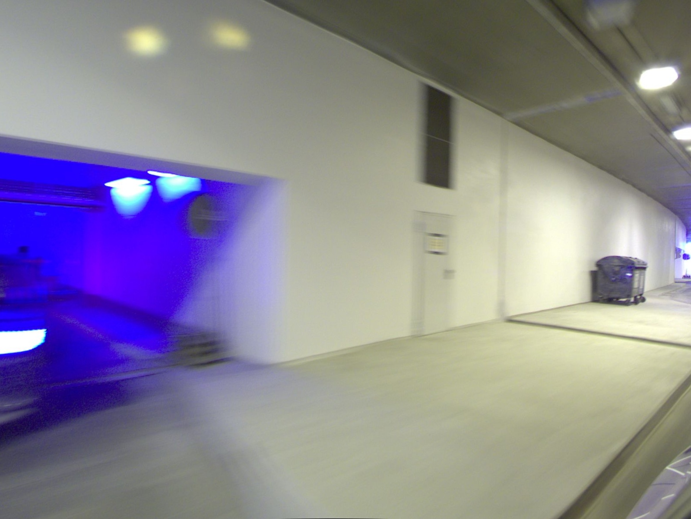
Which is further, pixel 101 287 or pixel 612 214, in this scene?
pixel 612 214

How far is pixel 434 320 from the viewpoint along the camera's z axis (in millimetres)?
7559

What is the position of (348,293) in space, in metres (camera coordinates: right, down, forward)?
(0.05, 0.47, 6.15)

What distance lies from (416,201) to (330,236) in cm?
199

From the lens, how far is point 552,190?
36.5ft

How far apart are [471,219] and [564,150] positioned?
17.3 ft

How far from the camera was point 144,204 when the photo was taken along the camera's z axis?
831 centimetres

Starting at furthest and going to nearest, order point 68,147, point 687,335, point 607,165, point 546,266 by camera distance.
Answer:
point 607,165 > point 546,266 > point 687,335 > point 68,147

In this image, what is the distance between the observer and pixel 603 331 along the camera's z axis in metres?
8.27

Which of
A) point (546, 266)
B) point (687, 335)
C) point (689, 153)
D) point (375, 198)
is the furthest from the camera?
point (689, 153)

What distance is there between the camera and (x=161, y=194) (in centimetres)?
776

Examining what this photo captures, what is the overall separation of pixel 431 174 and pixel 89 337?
6711mm

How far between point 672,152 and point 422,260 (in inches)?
399

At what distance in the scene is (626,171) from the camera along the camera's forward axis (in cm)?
1522

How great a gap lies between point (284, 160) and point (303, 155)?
1.09 feet

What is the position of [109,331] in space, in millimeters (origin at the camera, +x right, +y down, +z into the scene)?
(-4309, 1254, 7749)

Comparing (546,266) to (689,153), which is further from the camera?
(689,153)

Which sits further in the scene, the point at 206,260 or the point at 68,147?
the point at 206,260

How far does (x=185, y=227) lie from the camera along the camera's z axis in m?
5.42

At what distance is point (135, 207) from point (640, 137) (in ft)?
40.0

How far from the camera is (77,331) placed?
8.06 metres

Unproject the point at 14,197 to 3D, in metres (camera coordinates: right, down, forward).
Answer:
(-7.10, -1.28, 9.00)

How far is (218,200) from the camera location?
20.7ft
